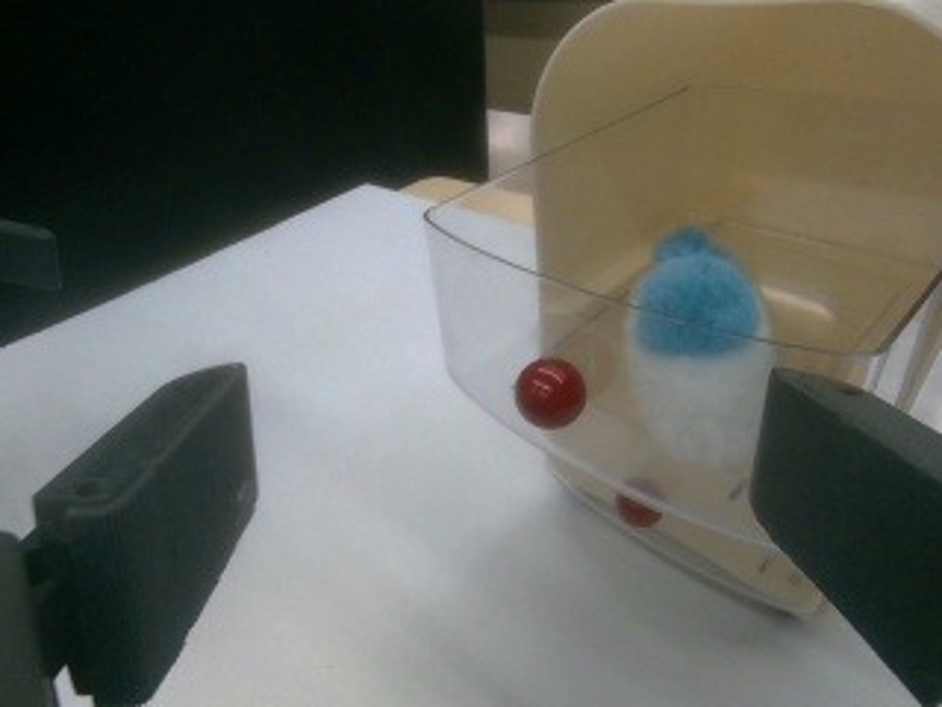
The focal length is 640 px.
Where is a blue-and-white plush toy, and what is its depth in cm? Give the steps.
Position in the image: (699, 390)
Endpoints: (628, 332), (772, 362)
Apparent size = √((772 − 628)² + (362 − 332)²) = 147 px
Actual size ≈ 2.8 cm
Depth = focal length × actual size ÷ apparent size = 640 × 2.8 ÷ 147 = 12.2 cm
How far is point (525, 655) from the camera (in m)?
0.247
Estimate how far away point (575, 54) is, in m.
0.194
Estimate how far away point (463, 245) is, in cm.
16.8
